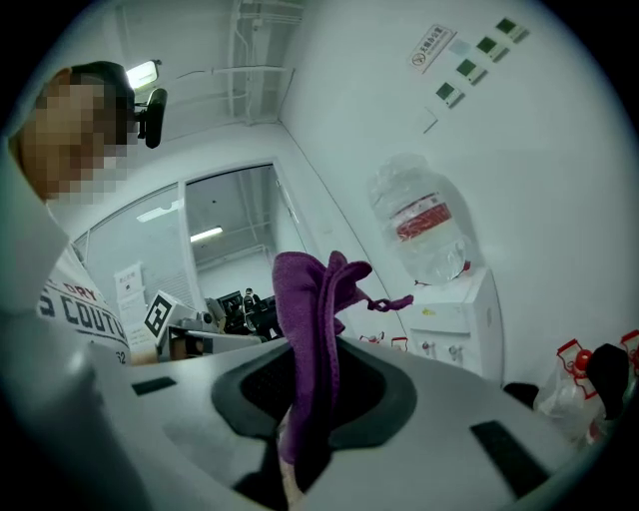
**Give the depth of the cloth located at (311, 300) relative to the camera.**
about 97 mm

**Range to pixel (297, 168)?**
about 1319 mm

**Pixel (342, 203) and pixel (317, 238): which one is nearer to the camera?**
pixel (342, 203)

